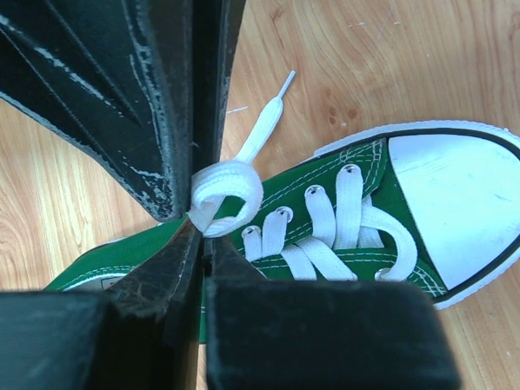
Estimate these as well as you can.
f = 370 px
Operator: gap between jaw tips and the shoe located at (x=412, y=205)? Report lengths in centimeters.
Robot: 9 cm.
